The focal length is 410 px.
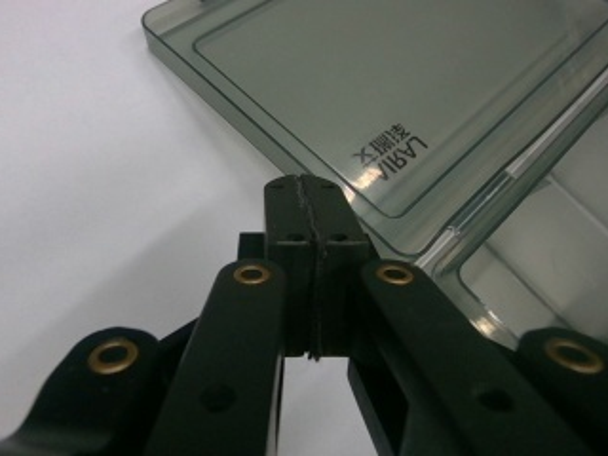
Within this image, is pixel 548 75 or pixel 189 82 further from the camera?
pixel 548 75

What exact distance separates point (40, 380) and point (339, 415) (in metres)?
0.09

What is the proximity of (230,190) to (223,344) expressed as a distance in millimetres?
96

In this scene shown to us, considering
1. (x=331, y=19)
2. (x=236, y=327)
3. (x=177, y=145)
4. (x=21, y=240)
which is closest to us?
(x=236, y=327)

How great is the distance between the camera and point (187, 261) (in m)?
0.14

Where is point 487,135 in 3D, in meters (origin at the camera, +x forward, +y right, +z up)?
(0.182, 0.077, 0.039)

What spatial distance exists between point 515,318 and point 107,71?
7.16 inches

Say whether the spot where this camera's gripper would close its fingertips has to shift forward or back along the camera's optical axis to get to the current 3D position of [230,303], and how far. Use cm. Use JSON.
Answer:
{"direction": "back", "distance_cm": 4.2}

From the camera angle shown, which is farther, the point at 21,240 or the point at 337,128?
the point at 337,128

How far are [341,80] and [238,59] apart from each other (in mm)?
44

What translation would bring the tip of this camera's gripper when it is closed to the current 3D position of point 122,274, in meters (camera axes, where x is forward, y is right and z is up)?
(0.018, -0.060, -0.013)

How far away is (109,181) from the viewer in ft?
0.46

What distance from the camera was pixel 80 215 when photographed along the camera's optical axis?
0.13 metres

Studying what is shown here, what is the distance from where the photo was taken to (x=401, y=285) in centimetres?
7.7

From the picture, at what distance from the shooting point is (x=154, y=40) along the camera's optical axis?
0.517ft

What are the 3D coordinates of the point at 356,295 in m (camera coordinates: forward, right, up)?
(0.082, 0.010, -0.013)

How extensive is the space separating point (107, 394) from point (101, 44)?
0.15m

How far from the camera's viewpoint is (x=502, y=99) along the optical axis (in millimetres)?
193

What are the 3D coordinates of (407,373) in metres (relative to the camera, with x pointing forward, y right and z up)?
(0.061, 0.015, -0.021)

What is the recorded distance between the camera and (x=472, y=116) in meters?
0.18

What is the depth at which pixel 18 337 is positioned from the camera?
116 millimetres

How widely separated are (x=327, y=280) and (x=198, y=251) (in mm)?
67

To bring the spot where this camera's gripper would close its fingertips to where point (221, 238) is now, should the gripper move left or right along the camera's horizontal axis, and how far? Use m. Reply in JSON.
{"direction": "left", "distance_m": 0.030}

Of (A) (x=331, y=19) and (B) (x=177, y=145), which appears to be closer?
(B) (x=177, y=145)

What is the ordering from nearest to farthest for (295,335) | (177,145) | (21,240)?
(295,335) → (21,240) → (177,145)

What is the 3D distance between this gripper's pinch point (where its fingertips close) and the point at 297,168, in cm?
4.8

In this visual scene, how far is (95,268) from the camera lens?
128 millimetres
